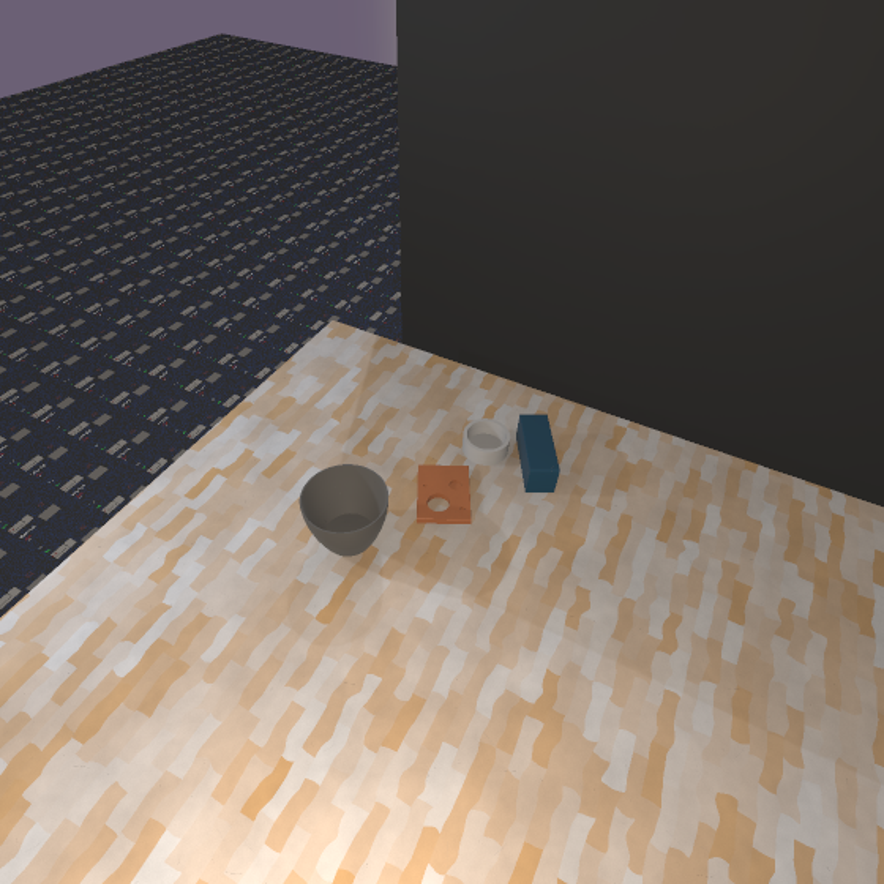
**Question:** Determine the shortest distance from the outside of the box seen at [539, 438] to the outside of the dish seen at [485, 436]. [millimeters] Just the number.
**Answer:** 14

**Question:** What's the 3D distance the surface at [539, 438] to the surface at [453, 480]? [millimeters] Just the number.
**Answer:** 124

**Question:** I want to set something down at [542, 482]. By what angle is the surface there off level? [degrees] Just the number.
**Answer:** 90

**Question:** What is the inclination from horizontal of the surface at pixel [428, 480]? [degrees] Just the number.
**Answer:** 0

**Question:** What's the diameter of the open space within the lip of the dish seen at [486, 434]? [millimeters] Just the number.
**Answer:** 54

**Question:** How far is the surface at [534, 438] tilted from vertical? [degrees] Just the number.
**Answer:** 89

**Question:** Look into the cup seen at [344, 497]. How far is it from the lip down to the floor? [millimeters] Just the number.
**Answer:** 69

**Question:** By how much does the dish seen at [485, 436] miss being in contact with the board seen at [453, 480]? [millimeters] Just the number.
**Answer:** 15

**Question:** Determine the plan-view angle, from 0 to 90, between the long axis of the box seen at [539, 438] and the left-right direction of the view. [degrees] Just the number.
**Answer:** 88

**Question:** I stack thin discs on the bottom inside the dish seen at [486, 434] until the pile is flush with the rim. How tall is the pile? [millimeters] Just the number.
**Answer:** 24

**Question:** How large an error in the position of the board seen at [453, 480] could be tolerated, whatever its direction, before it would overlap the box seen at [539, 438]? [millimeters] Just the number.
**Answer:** 71

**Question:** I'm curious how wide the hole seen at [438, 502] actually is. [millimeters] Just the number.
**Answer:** 29

